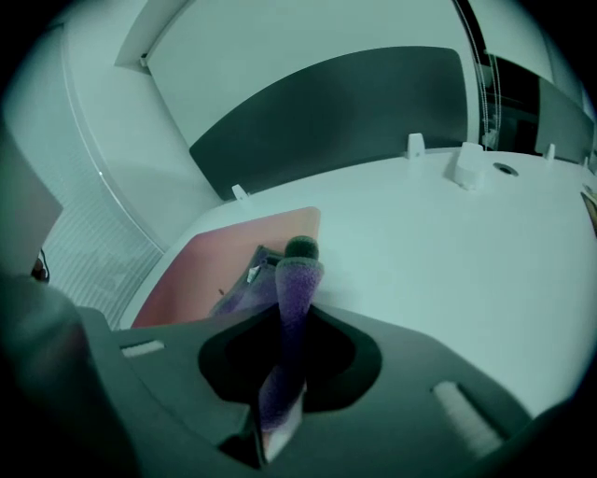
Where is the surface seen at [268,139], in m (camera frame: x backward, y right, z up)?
(-0.321, -0.076, 0.249)

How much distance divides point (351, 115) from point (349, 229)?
26.1 cm

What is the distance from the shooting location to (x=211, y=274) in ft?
0.76

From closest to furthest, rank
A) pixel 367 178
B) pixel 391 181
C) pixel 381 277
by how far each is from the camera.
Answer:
pixel 381 277, pixel 391 181, pixel 367 178

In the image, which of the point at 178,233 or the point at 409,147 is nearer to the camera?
the point at 409,147

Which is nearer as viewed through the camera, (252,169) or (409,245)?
(409,245)

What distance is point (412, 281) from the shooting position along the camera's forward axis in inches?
4.66

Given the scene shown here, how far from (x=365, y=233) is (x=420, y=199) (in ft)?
0.39

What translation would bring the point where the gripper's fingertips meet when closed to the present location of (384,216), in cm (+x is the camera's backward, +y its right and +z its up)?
(-8.4, 13.8, 8.2)

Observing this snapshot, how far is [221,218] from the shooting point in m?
0.44

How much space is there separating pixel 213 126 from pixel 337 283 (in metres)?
0.49

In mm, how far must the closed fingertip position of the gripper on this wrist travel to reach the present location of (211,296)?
161

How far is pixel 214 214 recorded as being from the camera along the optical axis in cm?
52.5

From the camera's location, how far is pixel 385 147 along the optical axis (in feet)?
0.89

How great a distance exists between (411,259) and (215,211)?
25.19 inches

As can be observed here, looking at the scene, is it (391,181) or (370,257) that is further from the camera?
(391,181)

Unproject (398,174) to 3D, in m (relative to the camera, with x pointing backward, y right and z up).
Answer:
(-0.243, 0.210, 0.128)

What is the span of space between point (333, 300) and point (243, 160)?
42.4cm

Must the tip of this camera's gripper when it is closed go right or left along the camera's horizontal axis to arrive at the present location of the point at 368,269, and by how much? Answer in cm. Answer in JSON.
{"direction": "right", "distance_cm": 8.9}

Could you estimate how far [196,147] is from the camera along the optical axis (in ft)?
1.18

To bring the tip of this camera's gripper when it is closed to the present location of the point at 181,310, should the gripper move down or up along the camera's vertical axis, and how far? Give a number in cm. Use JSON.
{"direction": "down", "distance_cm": 8.0}

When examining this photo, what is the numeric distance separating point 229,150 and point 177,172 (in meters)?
0.45

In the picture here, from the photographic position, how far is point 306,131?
0.29m

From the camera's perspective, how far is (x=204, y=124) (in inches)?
18.20

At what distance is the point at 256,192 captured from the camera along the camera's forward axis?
18.29 inches

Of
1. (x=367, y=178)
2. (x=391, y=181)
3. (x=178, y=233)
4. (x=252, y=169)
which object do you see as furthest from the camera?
(x=178, y=233)

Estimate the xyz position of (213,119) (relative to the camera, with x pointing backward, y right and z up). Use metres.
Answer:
(-0.445, -0.360, 0.498)
